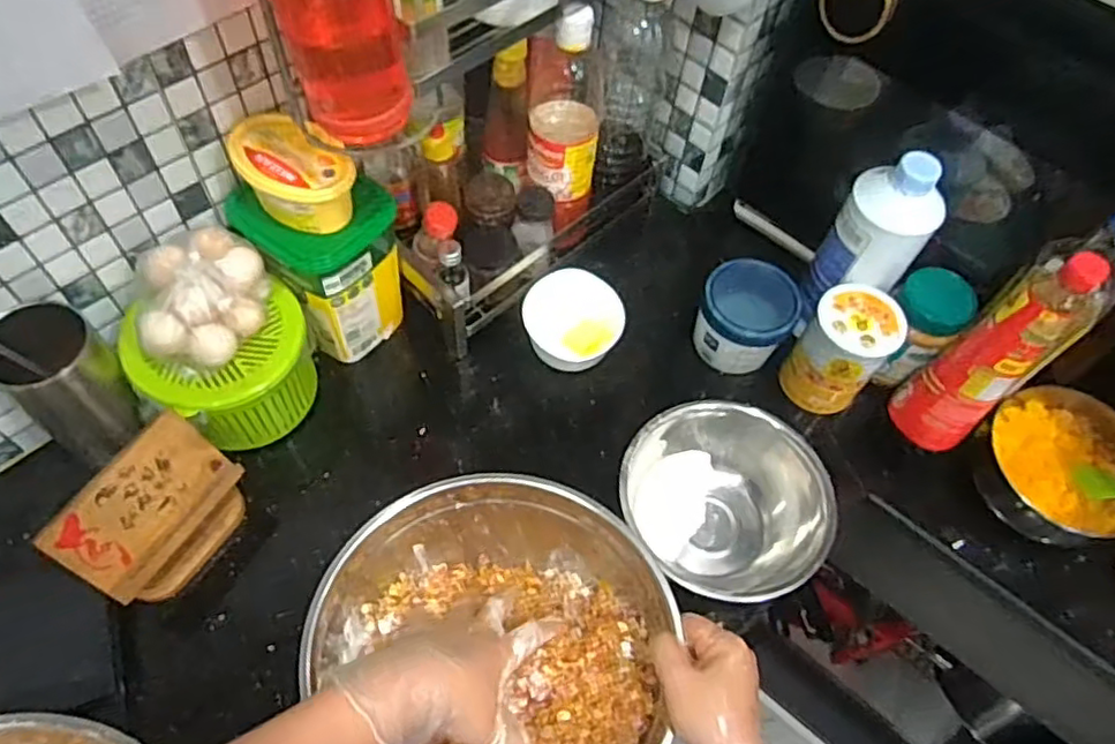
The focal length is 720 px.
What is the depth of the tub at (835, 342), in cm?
74.3
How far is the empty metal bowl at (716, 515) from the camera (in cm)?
67.8
